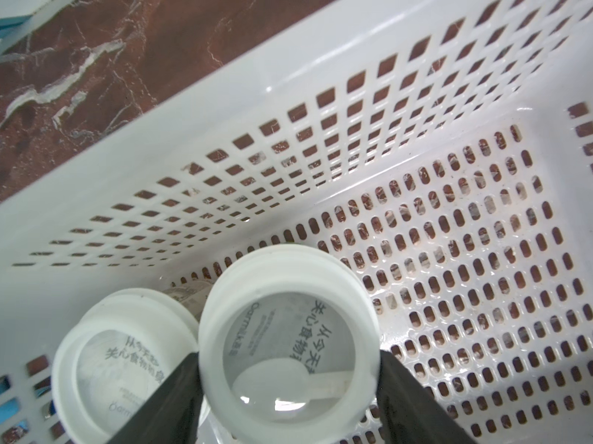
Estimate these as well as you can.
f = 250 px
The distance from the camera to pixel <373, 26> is 0.068 m.
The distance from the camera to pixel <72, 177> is 0.077 m.
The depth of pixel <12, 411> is 0.108 m.
